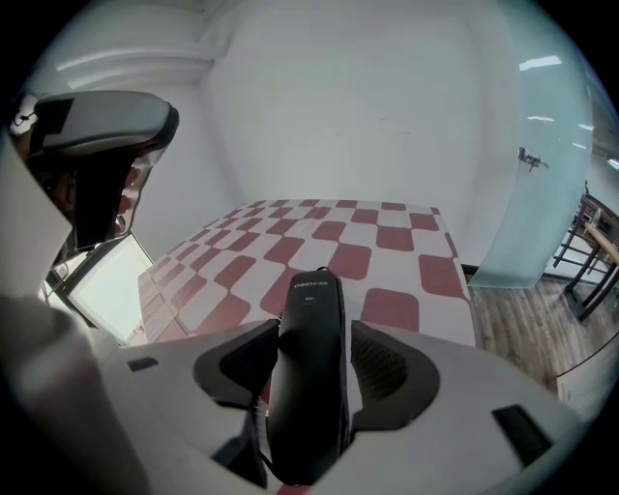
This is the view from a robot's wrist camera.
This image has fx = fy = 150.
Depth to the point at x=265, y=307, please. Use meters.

0.193 meters.

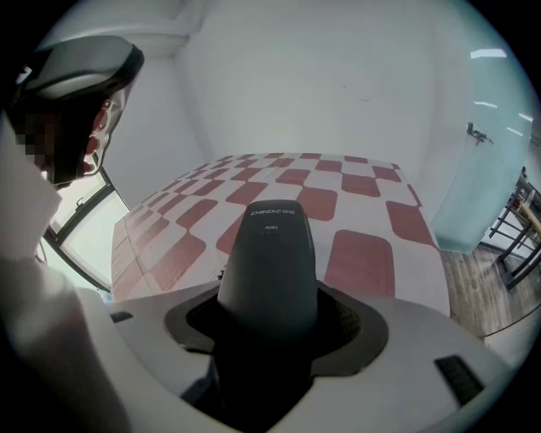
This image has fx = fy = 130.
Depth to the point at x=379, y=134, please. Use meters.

0.265 meters.

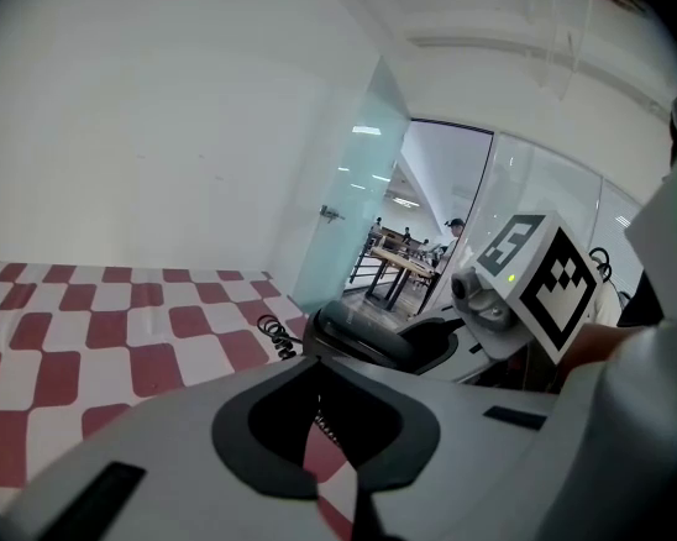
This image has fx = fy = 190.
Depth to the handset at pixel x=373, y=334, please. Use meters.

0.140 meters.

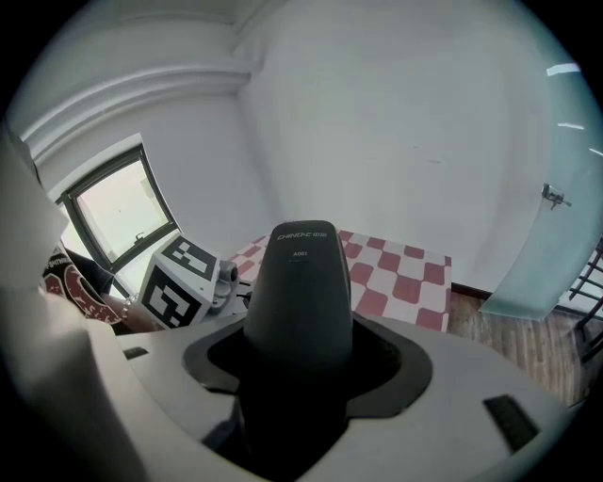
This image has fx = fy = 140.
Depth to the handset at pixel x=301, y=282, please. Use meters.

0.087 meters.

